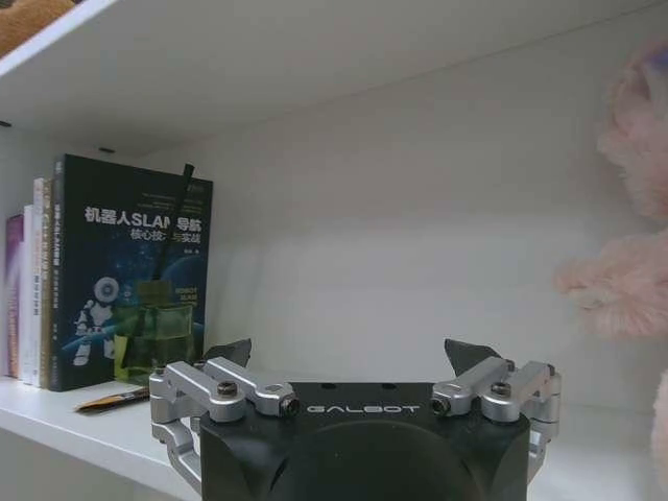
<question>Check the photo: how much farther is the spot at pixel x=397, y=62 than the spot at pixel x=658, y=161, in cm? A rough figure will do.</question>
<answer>15cm</answer>
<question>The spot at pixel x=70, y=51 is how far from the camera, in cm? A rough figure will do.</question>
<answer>36cm</answer>
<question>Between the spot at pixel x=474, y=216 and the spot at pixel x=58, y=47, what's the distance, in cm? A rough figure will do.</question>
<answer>41cm</answer>
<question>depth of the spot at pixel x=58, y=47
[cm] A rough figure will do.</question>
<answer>36cm</answer>
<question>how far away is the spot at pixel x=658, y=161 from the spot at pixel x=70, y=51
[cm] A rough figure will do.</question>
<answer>47cm</answer>
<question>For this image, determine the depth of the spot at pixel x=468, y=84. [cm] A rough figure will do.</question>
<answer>40cm</answer>
